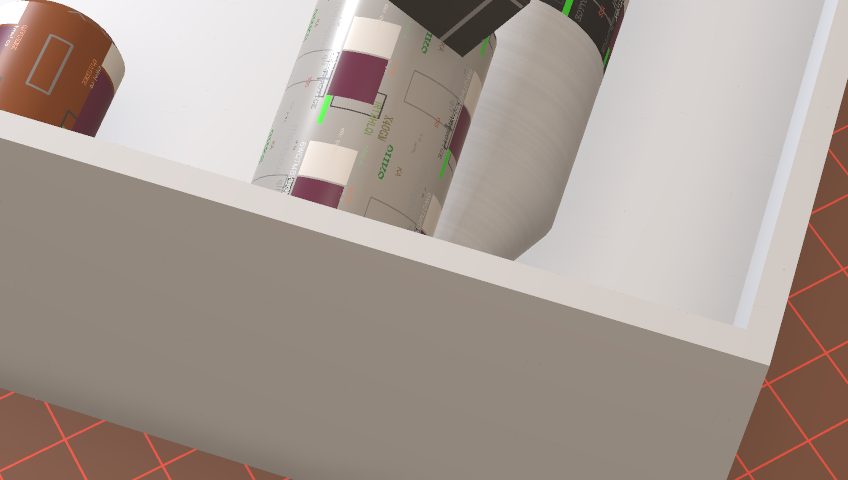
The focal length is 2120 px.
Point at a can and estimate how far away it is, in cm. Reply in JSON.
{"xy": [373, 115], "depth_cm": 80.4}
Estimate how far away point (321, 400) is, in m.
0.816
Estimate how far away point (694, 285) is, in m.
0.941
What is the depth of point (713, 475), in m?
0.762
